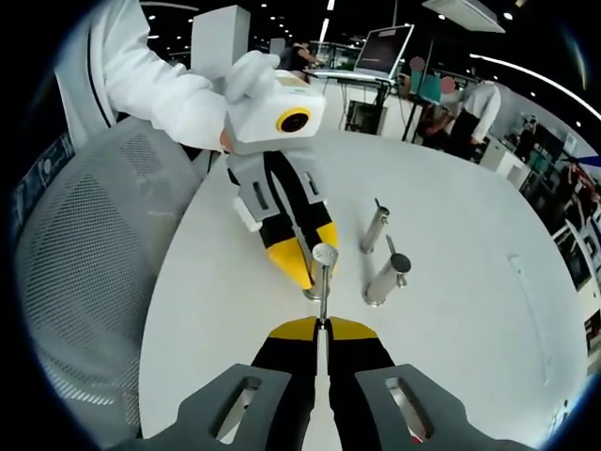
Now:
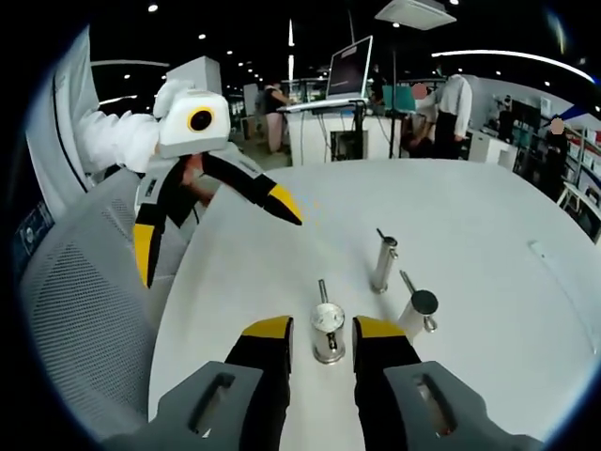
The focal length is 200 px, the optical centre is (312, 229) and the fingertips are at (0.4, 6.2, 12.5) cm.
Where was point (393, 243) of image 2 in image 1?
[386, 213]
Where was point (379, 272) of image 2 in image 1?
[369, 236]
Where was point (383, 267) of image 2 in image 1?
[373, 231]
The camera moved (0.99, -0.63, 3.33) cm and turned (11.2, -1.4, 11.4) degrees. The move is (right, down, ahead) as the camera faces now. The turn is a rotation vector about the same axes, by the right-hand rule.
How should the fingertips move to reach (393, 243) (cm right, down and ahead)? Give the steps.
Same point in image 1: (386, 213)
Lens distortion: small
Corrected for the turn = (386, 213) rotated by (-11.2, 1.4, -11.4) degrees = (391, 237)
Disparity in y = 237 - 243 = -6 px, too small to triangulate
Depth by eye ~ 15.1 cm
Right of the camera ~ 6.5 cm
Down from the camera ~ 1.1 cm
Offset = (right, down, depth) - fingertips = (6.5, 1.1, 15.1) - (0.4, 6.2, 12.5) = (6.1, -5.1, 2.6) cm
Between the fingers? no
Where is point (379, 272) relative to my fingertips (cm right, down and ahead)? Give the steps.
Same point in image 1: (369, 236)
Lens distortion: too large to triangulate
Depth by eye ~ 17.3 cm
Right of the camera ~ 6.2 cm
Down from the camera ~ 4.0 cm
Offset = (right, down, depth) - fingertips = (6.2, 4.0, 17.3) - (0.4, 6.2, 12.5) = (5.8, -2.2, 4.8) cm
Between the fingers? no
